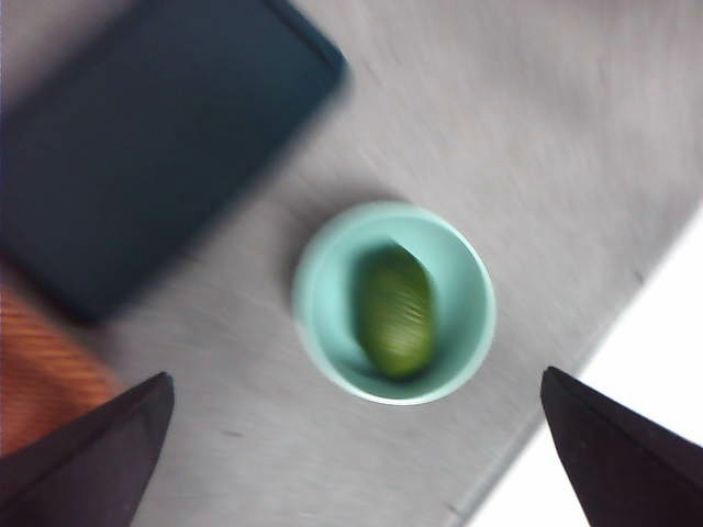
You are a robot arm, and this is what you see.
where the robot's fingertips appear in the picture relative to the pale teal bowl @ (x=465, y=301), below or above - below
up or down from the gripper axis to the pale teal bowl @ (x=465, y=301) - down
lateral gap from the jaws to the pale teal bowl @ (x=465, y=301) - right: 6.8cm
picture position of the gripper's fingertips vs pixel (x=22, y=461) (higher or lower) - higher
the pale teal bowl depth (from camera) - 32.8cm
